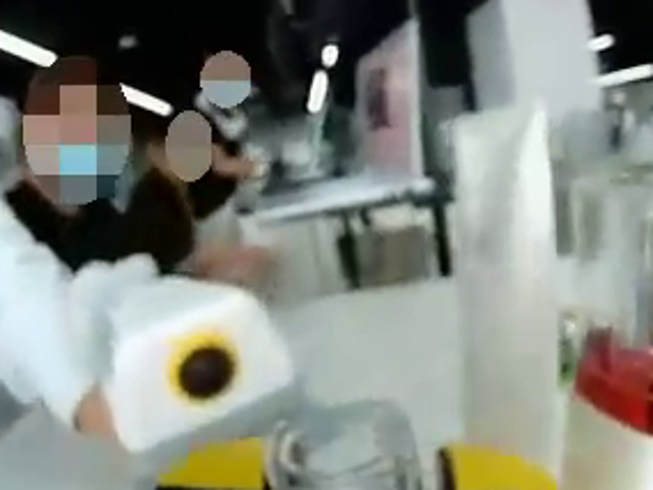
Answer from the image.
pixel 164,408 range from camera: 0.166 m
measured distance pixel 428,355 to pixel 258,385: 0.268 m
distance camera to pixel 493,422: 0.169 m
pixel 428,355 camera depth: 0.422 m
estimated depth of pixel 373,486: 0.088 m
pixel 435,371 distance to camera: 0.384 m
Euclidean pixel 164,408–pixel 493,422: 0.122 m
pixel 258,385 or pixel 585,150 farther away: pixel 585,150
